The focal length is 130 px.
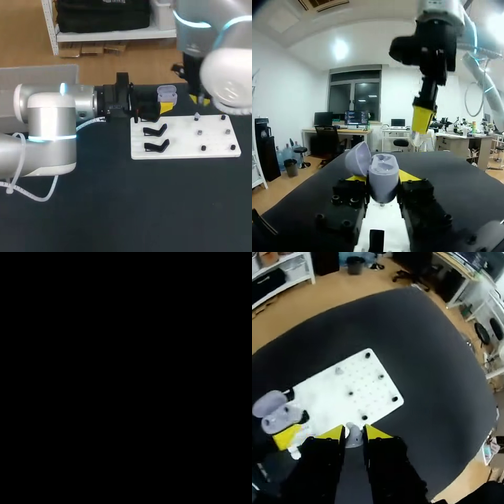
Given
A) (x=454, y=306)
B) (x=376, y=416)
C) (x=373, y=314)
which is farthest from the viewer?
(x=454, y=306)

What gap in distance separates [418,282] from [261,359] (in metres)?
2.423

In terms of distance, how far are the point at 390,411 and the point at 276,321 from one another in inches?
63.10

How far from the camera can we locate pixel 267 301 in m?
1.094

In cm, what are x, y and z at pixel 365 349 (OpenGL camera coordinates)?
(-3.1, 7.1, -32.5)

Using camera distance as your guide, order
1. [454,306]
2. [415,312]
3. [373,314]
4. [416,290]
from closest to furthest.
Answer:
[373,314] → [415,312] → [416,290] → [454,306]

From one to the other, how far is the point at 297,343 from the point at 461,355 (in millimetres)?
533

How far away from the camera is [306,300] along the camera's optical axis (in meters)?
1.241

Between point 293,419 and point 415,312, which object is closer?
point 293,419

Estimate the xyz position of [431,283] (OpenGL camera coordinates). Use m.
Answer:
(1.130, 1.836, -1.940)

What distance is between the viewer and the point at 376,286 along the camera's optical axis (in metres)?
1.502

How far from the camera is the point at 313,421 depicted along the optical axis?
9.95 inches

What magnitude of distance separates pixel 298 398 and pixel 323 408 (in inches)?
2.63

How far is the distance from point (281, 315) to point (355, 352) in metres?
1.496

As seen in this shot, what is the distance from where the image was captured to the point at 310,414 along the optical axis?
255 mm

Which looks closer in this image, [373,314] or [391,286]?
[373,314]

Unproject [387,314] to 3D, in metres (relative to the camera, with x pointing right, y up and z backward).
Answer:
(0.034, 0.201, -0.383)

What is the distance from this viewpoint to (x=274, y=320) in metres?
1.082

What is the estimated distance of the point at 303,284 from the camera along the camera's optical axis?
1329mm

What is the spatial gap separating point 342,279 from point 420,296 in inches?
64.40

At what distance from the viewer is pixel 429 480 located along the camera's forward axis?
269 millimetres

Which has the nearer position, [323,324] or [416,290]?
[323,324]

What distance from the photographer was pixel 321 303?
1.261m
